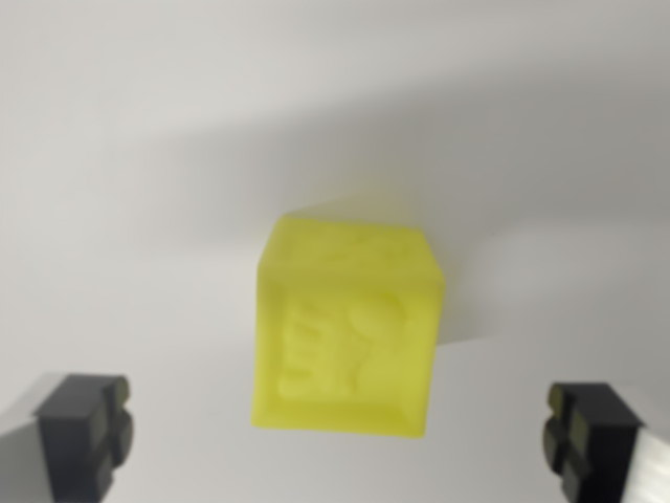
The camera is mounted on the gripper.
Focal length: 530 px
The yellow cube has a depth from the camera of 0.151 m.
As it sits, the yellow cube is 0.061 m tall.
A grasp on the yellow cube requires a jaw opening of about 0.052 m.
